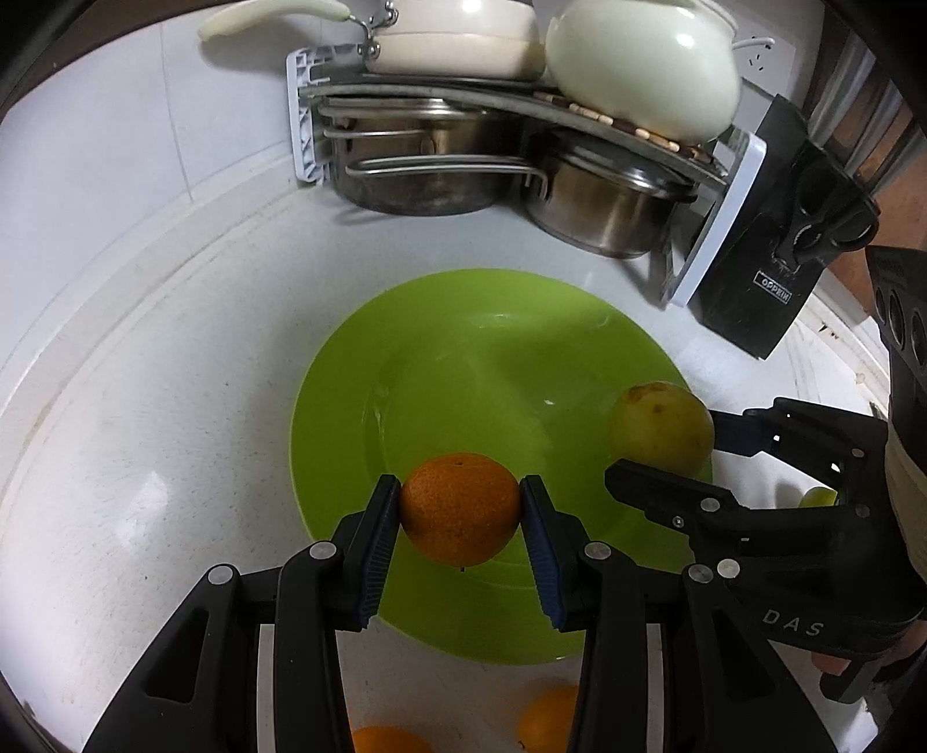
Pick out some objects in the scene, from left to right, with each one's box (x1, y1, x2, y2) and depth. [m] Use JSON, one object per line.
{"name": "green plate", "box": [291, 269, 692, 664], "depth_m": 0.202}
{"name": "stainless steel pot", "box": [319, 97, 546, 215], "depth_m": 0.226}
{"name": "stainless steel pot", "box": [522, 130, 696, 258], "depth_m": 0.250}

